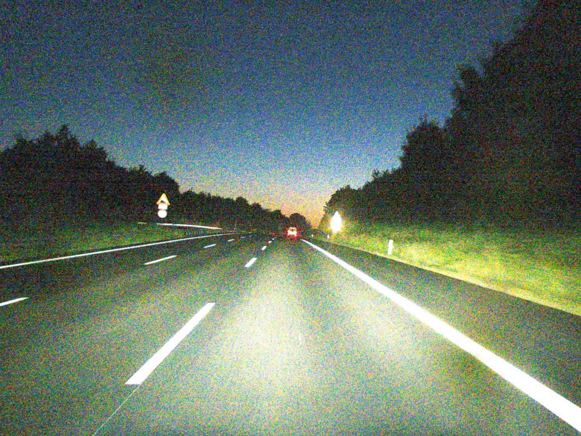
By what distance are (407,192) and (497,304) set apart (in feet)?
145

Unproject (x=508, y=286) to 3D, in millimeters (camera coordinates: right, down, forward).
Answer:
(5535, 1661, 16350)

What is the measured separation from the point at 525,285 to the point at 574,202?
4302 mm

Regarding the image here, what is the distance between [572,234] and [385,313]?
460 inches

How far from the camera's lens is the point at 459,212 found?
33.1 metres

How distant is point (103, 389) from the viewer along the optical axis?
600 cm

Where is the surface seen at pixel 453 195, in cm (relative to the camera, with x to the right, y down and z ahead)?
(930, -125, 3679)

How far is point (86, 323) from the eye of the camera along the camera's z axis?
9.85 m

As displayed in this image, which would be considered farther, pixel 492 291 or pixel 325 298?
pixel 492 291

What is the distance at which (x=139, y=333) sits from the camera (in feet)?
29.8

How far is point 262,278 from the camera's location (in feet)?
61.4

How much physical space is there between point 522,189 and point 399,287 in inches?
464

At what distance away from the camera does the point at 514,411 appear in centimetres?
555

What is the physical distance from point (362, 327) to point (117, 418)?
528cm

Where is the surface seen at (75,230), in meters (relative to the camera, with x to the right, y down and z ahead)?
(-11.64, 0.62, 35.40)

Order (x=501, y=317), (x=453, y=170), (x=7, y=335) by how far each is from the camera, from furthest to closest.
(x=453, y=170) > (x=501, y=317) > (x=7, y=335)

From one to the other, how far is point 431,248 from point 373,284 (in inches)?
549

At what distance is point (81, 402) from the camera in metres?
5.59

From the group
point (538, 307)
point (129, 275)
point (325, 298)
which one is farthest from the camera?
point (129, 275)

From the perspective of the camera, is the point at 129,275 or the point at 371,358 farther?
the point at 129,275

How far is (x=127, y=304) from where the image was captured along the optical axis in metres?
12.4

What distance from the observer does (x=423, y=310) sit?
11.9 m

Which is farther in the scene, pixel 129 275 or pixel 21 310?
pixel 129 275
